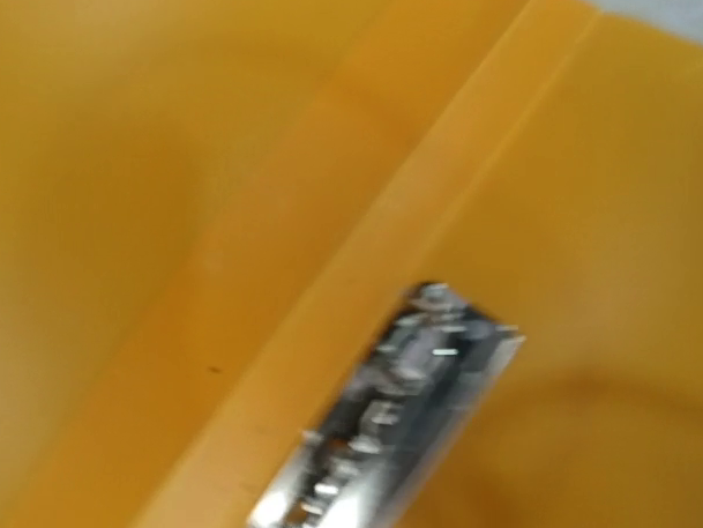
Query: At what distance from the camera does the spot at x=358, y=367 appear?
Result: 0.158 metres
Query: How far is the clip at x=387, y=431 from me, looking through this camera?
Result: 0.153 metres
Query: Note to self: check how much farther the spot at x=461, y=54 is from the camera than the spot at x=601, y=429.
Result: 0.030 metres
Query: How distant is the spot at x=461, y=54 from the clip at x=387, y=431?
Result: 0.115 metres
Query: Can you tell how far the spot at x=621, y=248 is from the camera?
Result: 0.156 metres
